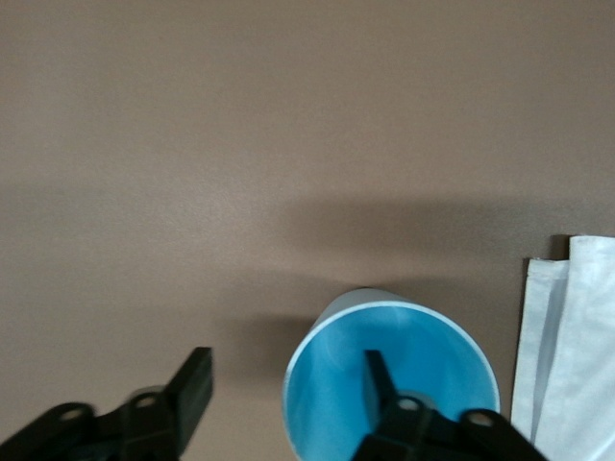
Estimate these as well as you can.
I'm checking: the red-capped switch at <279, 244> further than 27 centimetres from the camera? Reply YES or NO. No red-capped switch in view.
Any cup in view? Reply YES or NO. YES.
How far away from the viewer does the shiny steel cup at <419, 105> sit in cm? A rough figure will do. Not in this picture.
